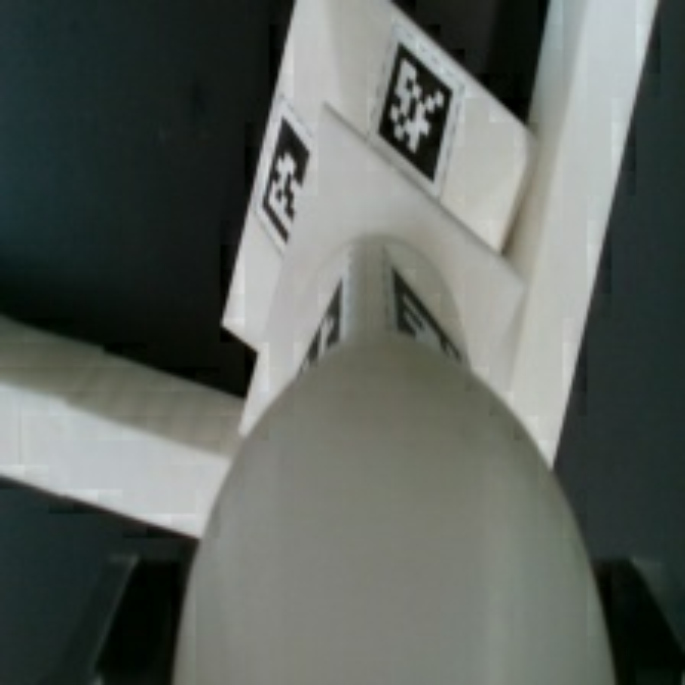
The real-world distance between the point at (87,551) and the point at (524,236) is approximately 197 mm.
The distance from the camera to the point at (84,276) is 190 mm.
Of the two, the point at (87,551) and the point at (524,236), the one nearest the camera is the point at (524,236).
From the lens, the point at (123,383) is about 181 mm away.
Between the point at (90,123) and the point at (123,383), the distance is 56 mm.
